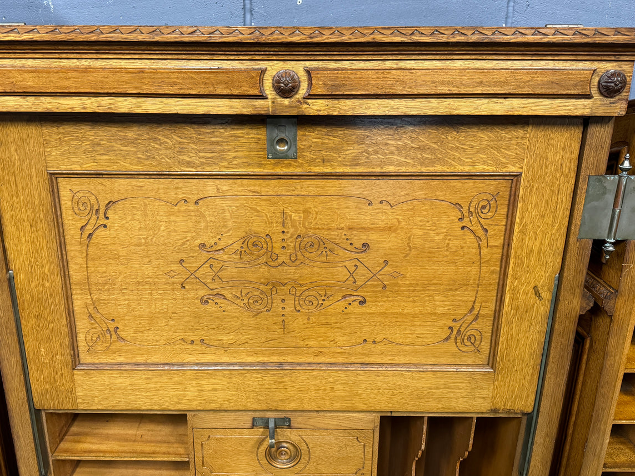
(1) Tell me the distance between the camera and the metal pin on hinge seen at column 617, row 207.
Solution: 79.3 cm
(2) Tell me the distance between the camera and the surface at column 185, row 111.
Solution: 74.3 cm
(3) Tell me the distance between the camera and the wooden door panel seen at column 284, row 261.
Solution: 82.5 cm
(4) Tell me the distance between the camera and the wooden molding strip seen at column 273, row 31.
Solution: 72.2 cm
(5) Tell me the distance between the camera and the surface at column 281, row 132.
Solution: 77.0 cm
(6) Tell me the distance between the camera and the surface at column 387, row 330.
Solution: 85.5 cm
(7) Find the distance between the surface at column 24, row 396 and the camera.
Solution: 87.9 cm
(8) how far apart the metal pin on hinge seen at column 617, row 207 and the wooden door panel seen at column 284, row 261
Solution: 44.8 cm
